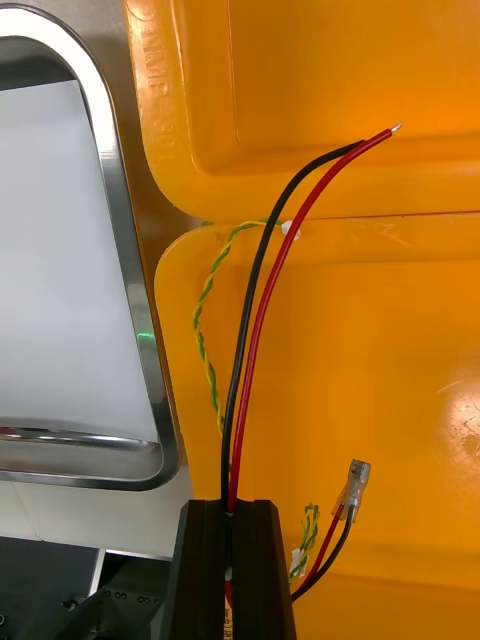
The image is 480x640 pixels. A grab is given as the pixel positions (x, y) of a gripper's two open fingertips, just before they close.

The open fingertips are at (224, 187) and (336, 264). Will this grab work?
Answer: Yes

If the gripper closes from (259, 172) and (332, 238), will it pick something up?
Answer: Yes

